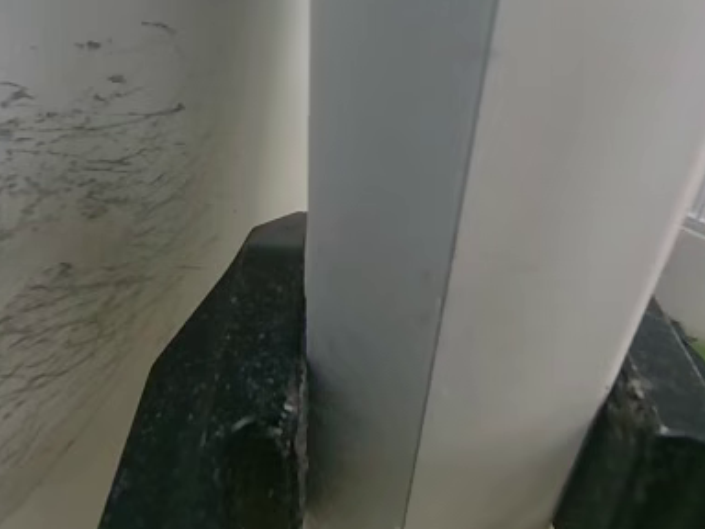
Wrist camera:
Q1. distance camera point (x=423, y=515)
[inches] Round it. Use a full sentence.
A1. The camera is separated from point (x=423, y=515) by 3 inches.

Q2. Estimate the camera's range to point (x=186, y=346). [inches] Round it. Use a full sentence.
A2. Point (x=186, y=346) has a depth from the camera of 3 inches.

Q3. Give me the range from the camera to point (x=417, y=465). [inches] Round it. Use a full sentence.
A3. Point (x=417, y=465) lies at roughly 3 inches from the camera.

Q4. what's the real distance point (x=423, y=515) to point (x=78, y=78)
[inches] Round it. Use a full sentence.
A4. The direct distance between point (x=423, y=515) and point (x=78, y=78) works out to 2 inches.

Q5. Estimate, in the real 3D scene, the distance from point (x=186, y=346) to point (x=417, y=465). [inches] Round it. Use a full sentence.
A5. The estimated distance from point (x=417, y=465) to point (x=186, y=346) is 1 inch.

